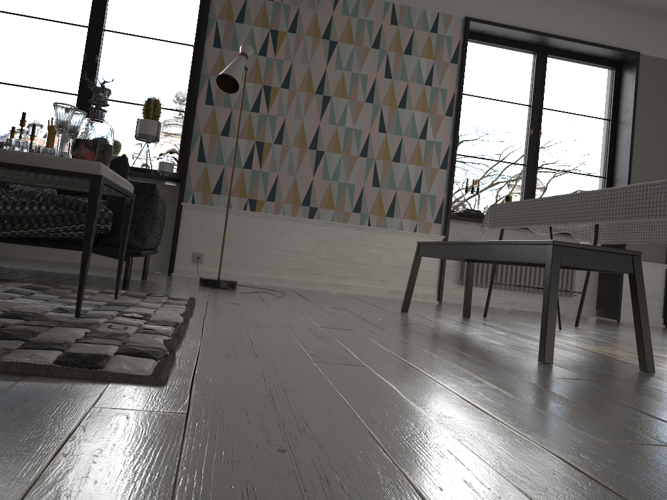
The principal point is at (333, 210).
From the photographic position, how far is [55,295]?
7.72ft

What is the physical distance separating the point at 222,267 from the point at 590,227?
285 centimetres

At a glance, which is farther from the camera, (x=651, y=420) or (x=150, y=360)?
(x=651, y=420)

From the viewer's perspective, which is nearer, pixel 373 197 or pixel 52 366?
pixel 52 366

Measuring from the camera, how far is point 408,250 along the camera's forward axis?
16.6ft

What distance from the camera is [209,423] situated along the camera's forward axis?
0.94m

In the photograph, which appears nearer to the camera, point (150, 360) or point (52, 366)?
point (52, 366)

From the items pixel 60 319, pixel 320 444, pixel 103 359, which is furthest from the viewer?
pixel 60 319

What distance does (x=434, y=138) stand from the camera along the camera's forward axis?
5.19 m

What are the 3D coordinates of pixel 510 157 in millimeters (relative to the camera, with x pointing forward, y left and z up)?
(39166, -12019, 3587)

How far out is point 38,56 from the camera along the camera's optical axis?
33.6 m

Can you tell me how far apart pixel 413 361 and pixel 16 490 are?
1.34m

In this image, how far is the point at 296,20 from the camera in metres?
5.00

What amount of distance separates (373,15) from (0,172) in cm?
382

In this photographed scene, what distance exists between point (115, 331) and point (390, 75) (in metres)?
4.03

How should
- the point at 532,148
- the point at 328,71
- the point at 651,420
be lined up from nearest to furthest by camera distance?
the point at 651,420 < the point at 328,71 < the point at 532,148

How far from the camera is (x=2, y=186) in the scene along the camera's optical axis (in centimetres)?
315

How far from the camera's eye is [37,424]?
2.78ft

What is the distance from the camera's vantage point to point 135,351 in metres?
1.31

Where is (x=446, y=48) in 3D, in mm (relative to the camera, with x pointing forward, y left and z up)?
(5258, -1031, 1480)

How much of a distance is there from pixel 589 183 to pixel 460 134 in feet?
33.0

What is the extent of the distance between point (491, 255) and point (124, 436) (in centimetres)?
211

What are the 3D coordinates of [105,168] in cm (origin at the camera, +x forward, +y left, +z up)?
(188, 74, 14)
